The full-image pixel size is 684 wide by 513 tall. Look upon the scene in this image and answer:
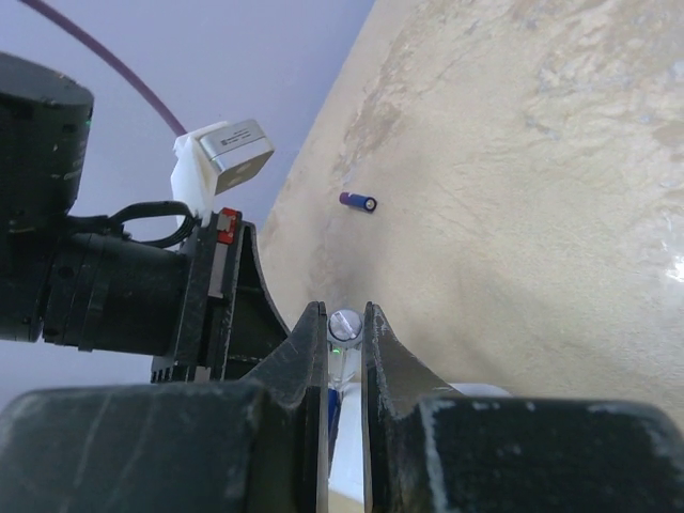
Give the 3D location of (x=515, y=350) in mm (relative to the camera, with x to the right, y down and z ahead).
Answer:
(66, 35, 167)

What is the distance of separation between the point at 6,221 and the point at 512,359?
0.204 metres

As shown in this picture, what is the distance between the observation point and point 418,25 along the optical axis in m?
0.335

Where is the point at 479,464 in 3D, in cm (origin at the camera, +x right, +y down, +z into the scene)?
(0.9, 1.5, 3.0)

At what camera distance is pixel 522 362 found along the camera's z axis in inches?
6.39

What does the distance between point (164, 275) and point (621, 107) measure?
0.698ft

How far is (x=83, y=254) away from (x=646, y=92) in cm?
24.2

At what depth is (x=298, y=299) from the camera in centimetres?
35.0

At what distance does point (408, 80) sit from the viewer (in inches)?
12.49

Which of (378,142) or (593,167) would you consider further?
(378,142)

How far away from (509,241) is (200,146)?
0.165 m

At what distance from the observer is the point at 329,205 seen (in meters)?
0.362

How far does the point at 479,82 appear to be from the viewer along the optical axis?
0.801 feet

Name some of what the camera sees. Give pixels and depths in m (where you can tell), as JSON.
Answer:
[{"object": "thin clear-handled screwdriver", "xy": [344, 323]}, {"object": "loose purple battery", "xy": [359, 201], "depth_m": 0.298}]

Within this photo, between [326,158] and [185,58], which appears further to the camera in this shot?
[185,58]

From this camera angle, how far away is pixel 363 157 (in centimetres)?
33.8

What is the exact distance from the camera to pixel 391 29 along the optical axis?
0.380 metres

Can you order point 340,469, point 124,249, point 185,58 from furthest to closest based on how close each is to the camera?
1. point 185,58
2. point 340,469
3. point 124,249
